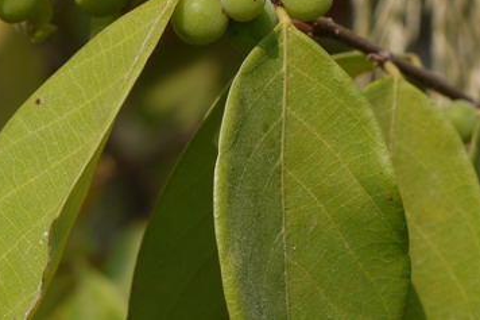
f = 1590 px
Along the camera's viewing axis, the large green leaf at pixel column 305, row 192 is 21.8 cm out.
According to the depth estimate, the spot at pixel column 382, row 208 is 21.8 cm from the camera.
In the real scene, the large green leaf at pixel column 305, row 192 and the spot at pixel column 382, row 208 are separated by 1.1 cm, point to point.
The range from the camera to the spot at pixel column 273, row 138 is 21.8 cm.
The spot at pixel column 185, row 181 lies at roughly 23.2 cm from the camera.
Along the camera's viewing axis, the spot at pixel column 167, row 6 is 22.5 cm out.
